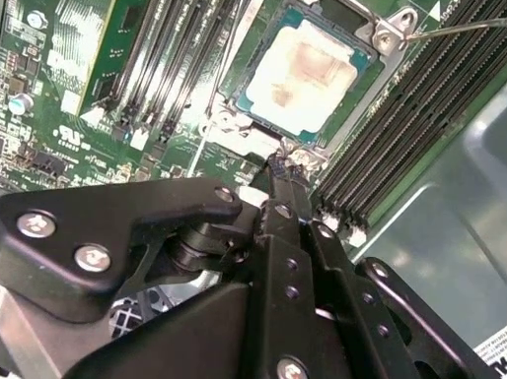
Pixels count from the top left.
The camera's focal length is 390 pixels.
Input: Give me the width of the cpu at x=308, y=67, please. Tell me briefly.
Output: Close to 4.3 cm.
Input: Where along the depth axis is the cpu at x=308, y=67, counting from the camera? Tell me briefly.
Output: Depth: 18.3 cm.
